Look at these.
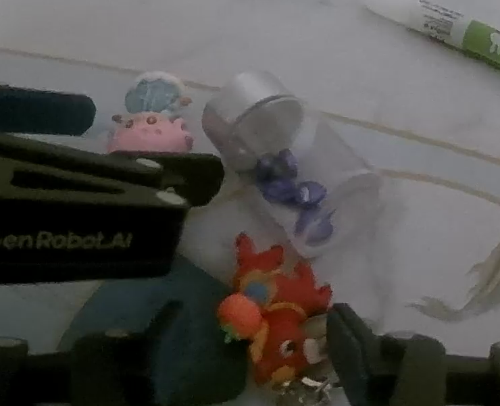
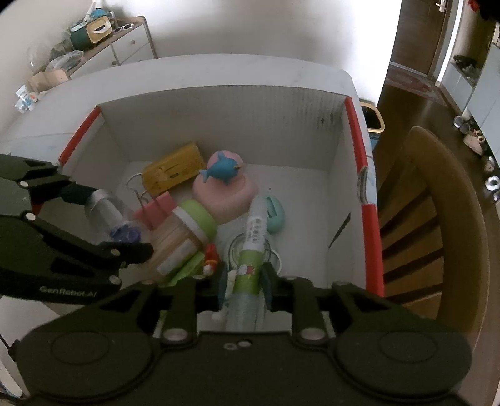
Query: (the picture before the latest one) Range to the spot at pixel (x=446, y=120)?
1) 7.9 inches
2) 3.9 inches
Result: 1) 7.9 inches
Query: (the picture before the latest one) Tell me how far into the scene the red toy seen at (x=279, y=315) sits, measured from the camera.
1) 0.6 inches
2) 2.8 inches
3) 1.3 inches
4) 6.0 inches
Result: 4) 6.0 inches
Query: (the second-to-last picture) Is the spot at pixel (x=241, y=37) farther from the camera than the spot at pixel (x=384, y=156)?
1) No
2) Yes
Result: 2) Yes
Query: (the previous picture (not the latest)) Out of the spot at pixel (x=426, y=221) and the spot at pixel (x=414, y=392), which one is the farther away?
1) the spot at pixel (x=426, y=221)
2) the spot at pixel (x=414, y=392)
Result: 1) the spot at pixel (x=426, y=221)
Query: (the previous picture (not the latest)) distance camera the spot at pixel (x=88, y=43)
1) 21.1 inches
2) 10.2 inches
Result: 2) 10.2 inches
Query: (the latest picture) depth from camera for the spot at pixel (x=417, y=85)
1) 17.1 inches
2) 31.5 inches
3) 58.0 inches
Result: 3) 58.0 inches
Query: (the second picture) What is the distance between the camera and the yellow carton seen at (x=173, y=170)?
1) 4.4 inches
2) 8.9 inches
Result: 2) 8.9 inches
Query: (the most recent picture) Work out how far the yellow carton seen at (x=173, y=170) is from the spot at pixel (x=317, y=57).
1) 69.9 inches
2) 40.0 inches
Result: 2) 40.0 inches
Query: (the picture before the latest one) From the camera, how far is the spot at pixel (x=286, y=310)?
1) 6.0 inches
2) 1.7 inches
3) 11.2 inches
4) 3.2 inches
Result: 1) 6.0 inches
